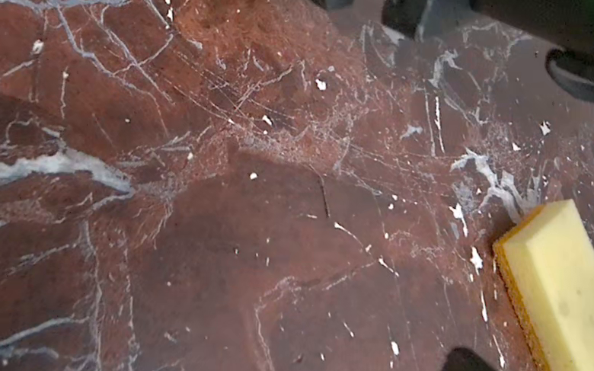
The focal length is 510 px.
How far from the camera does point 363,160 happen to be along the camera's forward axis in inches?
10.44

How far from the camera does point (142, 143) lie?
18.2 cm

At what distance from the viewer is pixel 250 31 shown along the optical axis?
9.01 inches

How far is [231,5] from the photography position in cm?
22.3

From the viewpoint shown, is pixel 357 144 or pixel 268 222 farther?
pixel 357 144

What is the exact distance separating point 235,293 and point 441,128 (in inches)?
6.68

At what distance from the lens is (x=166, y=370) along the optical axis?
0.177 metres

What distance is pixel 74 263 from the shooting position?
159 millimetres

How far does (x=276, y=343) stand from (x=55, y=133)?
0.112m

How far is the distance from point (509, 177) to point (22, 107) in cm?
29.7

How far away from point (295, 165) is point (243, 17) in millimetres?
67

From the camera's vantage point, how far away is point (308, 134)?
0.794 feet

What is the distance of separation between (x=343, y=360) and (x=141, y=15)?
0.154 m

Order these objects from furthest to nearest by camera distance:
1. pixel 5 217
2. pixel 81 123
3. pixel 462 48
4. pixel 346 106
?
pixel 462 48 → pixel 346 106 → pixel 81 123 → pixel 5 217

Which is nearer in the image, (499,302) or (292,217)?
(292,217)

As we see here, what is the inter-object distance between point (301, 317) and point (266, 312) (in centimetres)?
1.8

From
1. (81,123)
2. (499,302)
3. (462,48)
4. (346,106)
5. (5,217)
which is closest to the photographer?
(5,217)

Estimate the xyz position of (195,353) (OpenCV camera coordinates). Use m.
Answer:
(-0.036, 0.053, 0.185)

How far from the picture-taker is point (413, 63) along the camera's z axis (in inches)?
12.24

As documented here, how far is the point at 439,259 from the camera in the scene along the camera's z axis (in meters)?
0.290

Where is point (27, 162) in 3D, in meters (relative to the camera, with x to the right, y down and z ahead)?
(-0.086, -0.006, 0.153)

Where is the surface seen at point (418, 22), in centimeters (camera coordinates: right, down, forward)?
(3.5, -4.5, 15.5)
